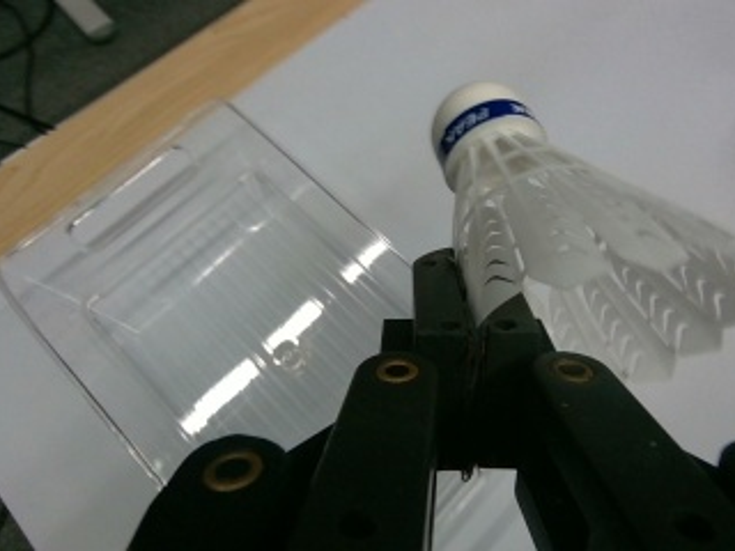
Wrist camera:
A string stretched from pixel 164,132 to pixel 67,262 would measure 12.9 centimetres.
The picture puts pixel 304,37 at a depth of 44.0 centimetres.
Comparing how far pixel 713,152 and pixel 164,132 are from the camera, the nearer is pixel 713,152.
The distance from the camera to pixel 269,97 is 40.0 centimetres.
